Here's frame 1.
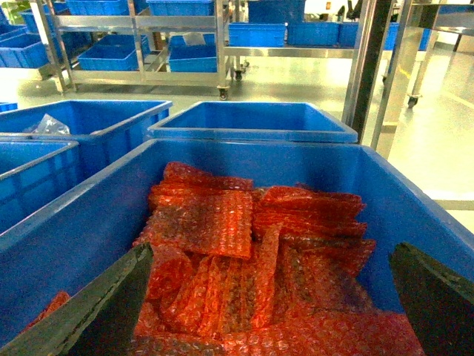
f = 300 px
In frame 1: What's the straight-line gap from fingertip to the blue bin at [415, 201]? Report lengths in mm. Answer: 246
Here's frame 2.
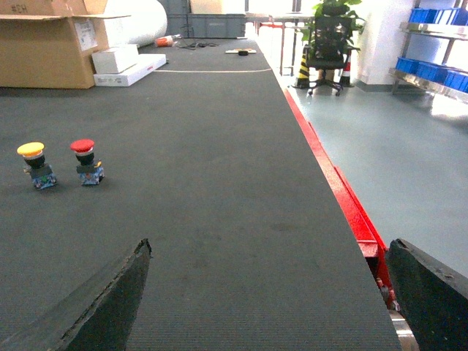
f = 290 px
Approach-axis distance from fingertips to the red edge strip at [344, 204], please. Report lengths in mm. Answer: 335
